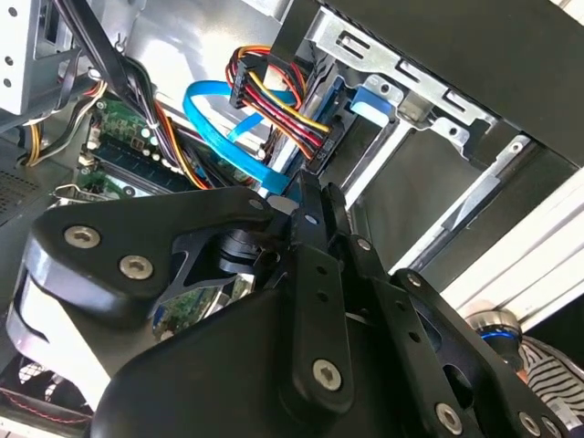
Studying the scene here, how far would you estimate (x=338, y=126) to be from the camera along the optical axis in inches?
6.50

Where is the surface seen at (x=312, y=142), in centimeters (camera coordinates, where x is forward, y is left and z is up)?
(16.7, -1.0, 3.4)

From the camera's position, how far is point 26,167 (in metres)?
0.331

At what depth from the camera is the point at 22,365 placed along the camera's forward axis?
1.068ft

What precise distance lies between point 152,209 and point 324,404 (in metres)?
0.060

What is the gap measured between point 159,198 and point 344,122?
10.2cm

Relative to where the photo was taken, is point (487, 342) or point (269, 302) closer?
point (269, 302)

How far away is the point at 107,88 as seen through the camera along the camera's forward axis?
308mm

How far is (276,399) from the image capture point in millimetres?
65

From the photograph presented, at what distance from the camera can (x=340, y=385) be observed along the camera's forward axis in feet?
0.215

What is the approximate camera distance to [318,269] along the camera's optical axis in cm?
9.5

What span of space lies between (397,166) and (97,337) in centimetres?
28.1

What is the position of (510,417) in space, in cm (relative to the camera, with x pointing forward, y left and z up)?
(8.1, -5.0, -4.6)

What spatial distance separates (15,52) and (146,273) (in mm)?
139

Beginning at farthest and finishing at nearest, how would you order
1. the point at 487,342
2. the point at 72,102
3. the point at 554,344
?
the point at 554,344 > the point at 487,342 > the point at 72,102

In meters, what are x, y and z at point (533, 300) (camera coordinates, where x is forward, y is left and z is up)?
(0.419, -0.284, -0.099)

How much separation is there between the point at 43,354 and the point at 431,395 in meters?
0.081

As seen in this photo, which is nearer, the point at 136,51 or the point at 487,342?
the point at 136,51

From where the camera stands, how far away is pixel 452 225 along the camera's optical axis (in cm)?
17.3

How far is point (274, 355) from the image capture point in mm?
73

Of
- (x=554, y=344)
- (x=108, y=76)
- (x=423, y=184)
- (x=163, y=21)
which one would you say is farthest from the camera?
(x=554, y=344)

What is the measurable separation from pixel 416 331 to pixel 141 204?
0.075m

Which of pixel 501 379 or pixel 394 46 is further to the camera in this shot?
pixel 394 46
